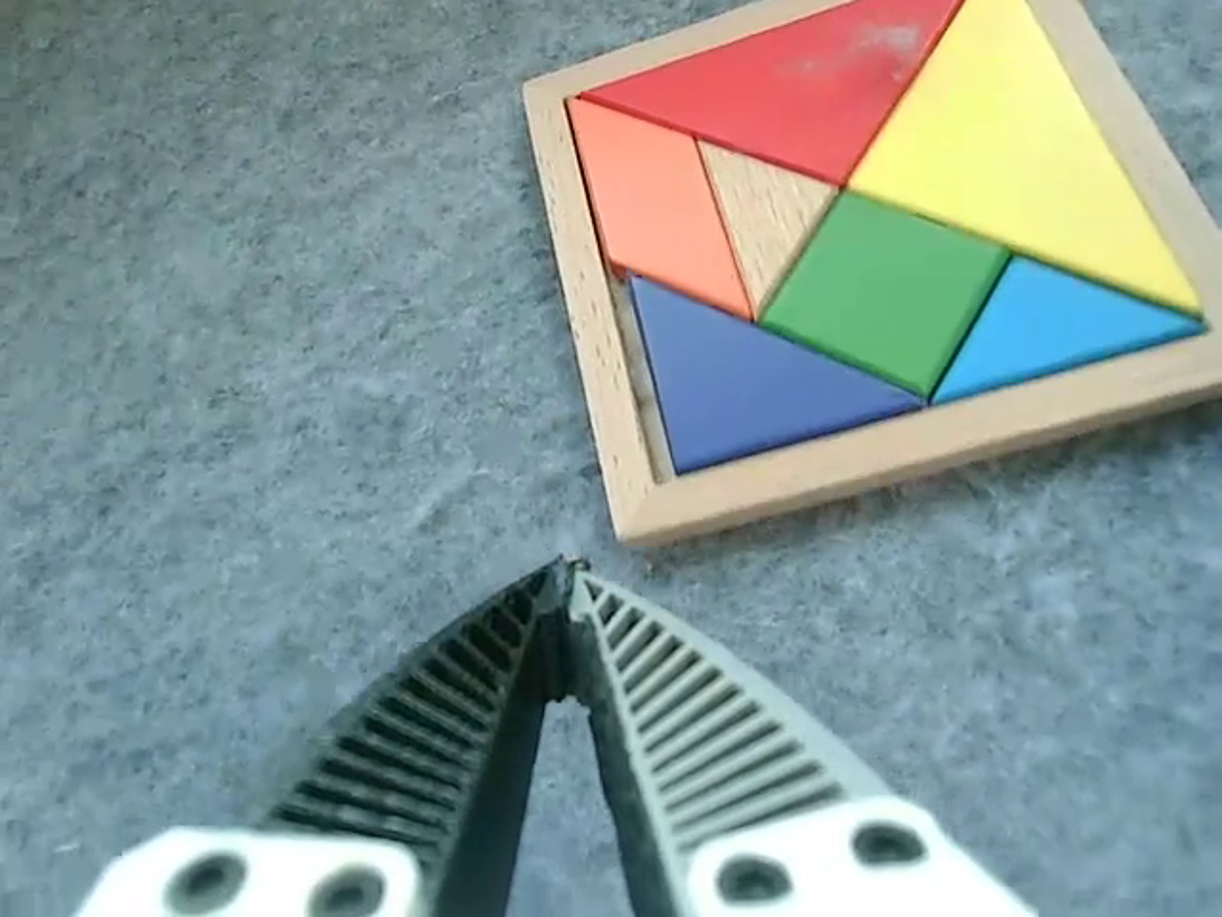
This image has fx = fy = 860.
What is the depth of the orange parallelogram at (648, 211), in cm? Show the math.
Actual size ≈ 2.5 cm
Edge pixels: (598, 228), (711, 191)
Size in the image = √((711 - 598)² + (228 - 191)²) = 119 px
Distance from the camera = focal length × actual size / size in the image = 860 × 2.5 / 119 = 18.1 cm
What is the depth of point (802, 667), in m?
0.155
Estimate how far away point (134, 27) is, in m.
0.272
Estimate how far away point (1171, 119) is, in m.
0.177
